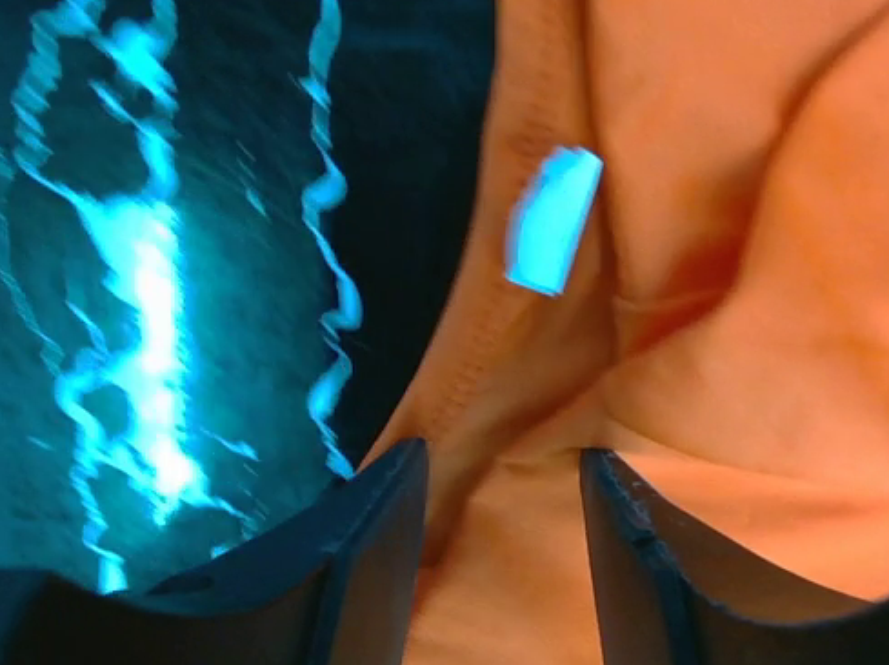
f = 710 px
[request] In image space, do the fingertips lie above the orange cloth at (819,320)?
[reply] No.
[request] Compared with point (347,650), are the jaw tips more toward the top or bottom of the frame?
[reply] The jaw tips are closer to the top edge than point (347,650).
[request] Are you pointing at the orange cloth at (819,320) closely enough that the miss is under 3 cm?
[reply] no
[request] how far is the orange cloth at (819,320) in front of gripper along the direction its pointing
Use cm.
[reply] Around 1.4 cm to go.
